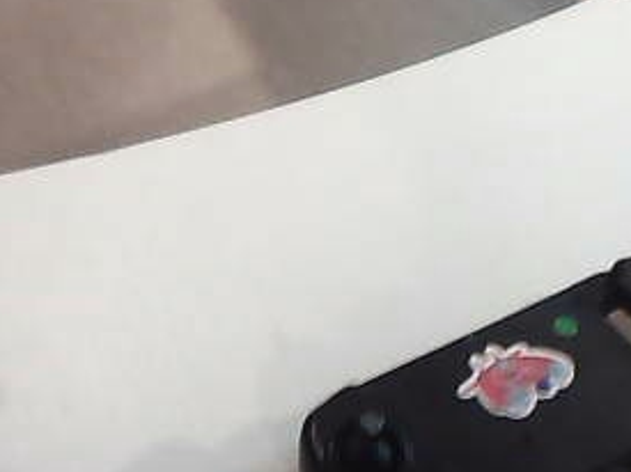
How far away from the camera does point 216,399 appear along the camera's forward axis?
0.446 m

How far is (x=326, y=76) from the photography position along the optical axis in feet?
5.564

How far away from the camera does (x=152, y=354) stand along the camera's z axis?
45.6 cm

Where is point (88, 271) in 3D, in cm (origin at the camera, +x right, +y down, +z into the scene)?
(-10.4, 1.6, 47.9)

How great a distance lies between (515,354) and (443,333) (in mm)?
48

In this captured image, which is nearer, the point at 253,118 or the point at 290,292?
the point at 290,292

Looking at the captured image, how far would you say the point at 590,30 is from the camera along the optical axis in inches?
25.54

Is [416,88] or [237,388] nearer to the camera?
[237,388]

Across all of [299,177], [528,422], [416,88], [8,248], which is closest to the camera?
[528,422]

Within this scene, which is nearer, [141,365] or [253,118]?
[141,365]

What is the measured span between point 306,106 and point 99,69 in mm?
1132

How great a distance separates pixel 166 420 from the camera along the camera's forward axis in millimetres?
437

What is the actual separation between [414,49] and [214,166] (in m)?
1.288

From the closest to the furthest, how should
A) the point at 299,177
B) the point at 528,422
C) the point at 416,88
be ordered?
the point at 528,422, the point at 299,177, the point at 416,88

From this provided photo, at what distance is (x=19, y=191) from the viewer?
503 mm

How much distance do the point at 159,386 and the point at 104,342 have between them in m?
0.032

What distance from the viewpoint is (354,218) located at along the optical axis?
522 mm

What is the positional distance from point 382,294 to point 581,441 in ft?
0.389

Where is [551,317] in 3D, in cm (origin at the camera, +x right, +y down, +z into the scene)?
(10.4, 3.5, 46.1)

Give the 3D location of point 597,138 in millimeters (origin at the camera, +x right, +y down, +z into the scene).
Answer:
(158, -55, 584)

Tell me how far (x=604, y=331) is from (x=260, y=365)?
150mm

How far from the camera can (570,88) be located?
0.609 metres

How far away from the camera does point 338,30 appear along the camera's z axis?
1.772m
